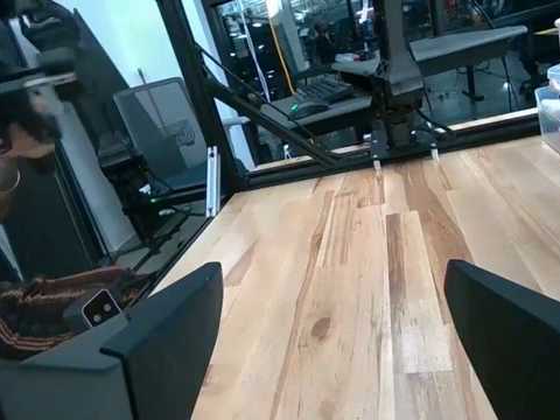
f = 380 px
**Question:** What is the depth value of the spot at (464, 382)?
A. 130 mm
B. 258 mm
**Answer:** B

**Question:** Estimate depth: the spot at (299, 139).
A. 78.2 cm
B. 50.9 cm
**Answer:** A

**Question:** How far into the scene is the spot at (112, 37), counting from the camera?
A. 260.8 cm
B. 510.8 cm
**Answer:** A

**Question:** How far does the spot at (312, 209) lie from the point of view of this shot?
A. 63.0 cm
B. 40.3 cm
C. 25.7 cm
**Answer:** A

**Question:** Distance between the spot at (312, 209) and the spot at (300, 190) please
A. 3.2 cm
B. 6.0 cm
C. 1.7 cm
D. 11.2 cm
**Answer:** D

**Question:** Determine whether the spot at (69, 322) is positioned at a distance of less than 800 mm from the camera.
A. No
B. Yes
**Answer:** B

